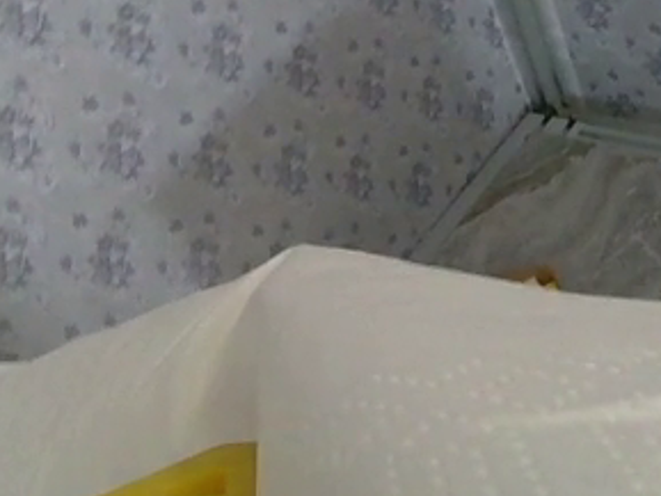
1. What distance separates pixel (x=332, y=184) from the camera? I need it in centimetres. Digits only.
82.6
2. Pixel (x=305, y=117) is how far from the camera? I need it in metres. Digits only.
0.781
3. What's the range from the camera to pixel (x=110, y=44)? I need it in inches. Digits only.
24.9
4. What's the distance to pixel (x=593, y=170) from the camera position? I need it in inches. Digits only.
34.5
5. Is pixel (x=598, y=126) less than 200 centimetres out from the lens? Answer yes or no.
yes
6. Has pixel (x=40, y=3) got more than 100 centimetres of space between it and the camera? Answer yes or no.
no
